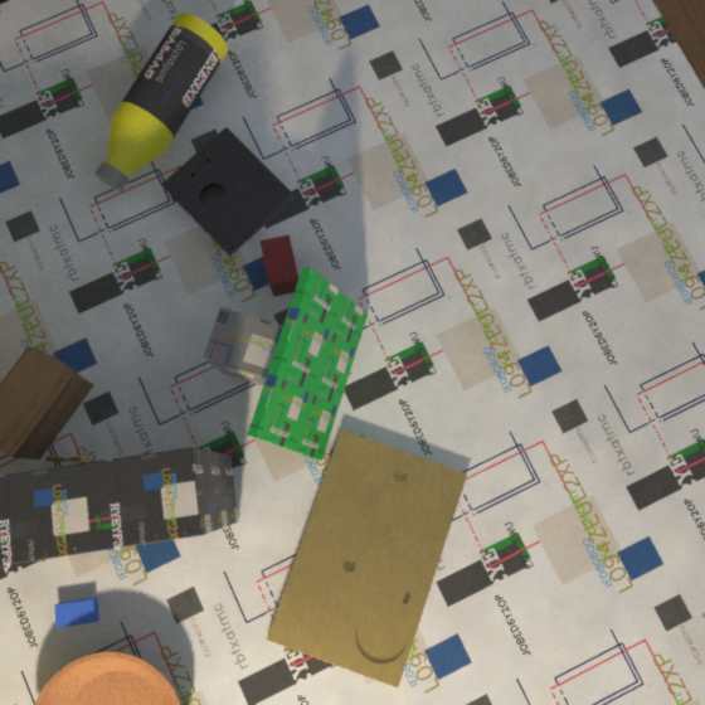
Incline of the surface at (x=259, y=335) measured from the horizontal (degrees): 0
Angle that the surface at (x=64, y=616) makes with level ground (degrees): 0
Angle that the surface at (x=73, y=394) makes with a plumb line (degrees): 0
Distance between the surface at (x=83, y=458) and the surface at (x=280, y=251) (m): 0.268
